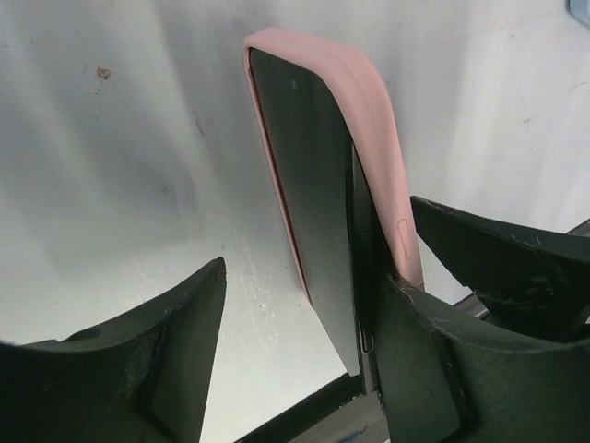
Distance from point (195,66) to point (355,239)?
Options: 8.3cm | 15.3cm

8.3cm

What is the Euclidean distance between point (176,152) and point (426,365)?
Options: 20.8cm | 11.2cm

11.2cm

Checking: how far is point (426,365) from my camera right now?
Options: 2.3cm | 4.2cm | 7.7cm

7.7cm

What's the depth of point (58,107) in this frame?
Options: 24.8cm | 11.3cm | 54.2cm | 5.2cm

11.3cm

How far from point (477,82) is point (58,107)?
Options: 43.5cm | 10.0cm | 90.6cm | 20.9cm

20.9cm

